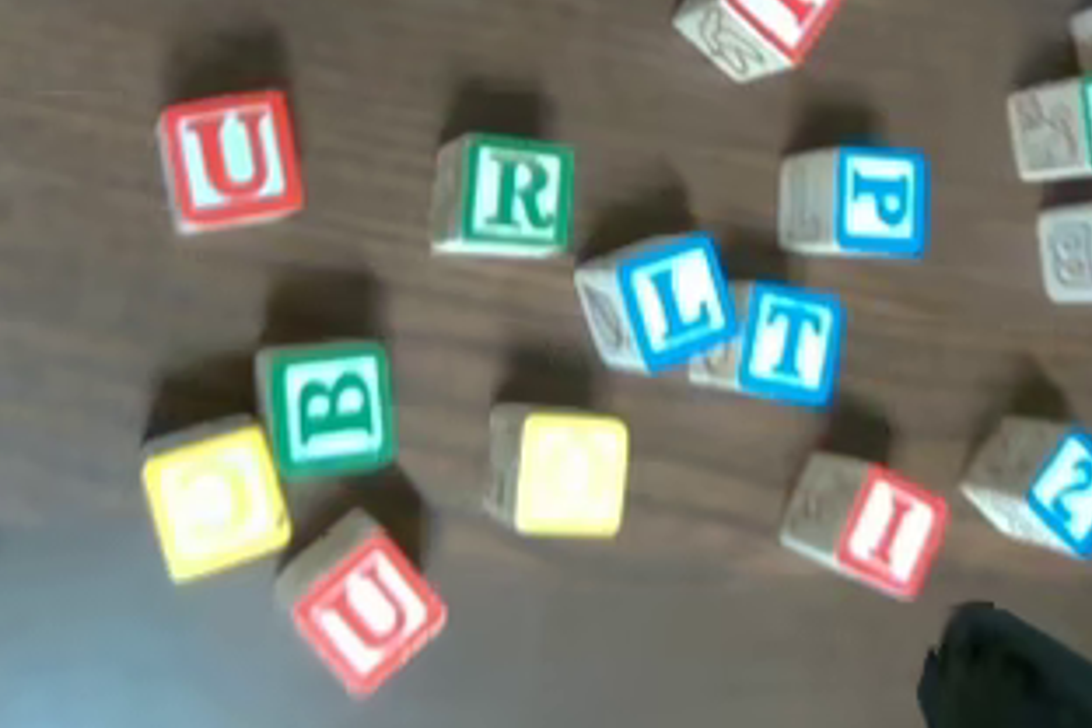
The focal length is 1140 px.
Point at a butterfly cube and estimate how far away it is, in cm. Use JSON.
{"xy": [764, 1], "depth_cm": 31.7}
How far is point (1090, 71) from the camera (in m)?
0.38
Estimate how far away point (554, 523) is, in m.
0.30
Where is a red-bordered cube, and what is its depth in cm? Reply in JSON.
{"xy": [229, 138], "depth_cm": 27.6}
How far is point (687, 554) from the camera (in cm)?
34.3
